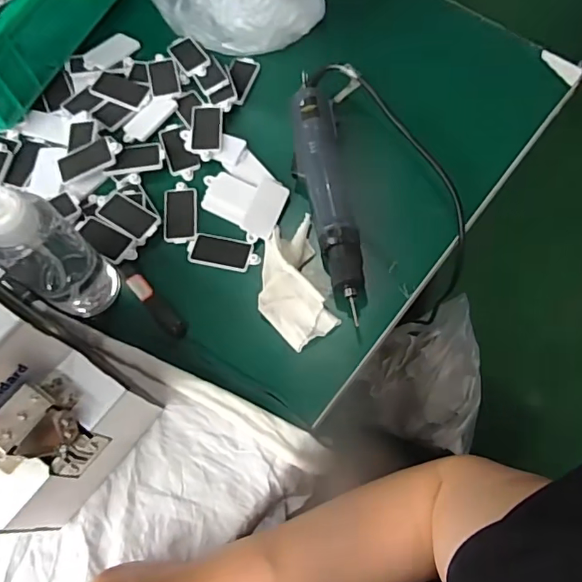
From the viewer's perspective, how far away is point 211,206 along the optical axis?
534 millimetres

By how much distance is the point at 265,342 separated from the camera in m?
0.472

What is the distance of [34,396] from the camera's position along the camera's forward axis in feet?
1.213

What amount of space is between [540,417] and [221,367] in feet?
3.682

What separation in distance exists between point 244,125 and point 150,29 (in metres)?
0.169

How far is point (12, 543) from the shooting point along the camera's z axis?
423 millimetres

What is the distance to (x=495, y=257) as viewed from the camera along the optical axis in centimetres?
144.1

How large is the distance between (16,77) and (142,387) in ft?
1.179

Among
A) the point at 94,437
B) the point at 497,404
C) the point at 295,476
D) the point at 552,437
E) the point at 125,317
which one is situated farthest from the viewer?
the point at 497,404

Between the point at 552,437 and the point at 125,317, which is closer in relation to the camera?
the point at 125,317

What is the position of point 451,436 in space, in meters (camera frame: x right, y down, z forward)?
(0.349, 0.318, 1.003)

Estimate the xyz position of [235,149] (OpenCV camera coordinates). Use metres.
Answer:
(-0.053, -0.145, 0.552)

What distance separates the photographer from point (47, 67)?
61.5 centimetres

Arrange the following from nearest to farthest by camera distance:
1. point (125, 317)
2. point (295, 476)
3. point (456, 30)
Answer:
point (295, 476) < point (125, 317) < point (456, 30)

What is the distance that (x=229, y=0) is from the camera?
543mm

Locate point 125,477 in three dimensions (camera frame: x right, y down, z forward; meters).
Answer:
(-0.138, 0.162, 0.434)

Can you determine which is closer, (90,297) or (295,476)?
(295,476)

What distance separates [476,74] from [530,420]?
1.017 meters

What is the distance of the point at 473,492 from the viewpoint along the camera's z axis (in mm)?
339

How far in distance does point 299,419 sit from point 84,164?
34.3 cm

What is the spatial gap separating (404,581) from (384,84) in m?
0.578

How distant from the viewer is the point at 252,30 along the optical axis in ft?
1.773

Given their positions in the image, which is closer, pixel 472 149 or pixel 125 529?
pixel 125 529
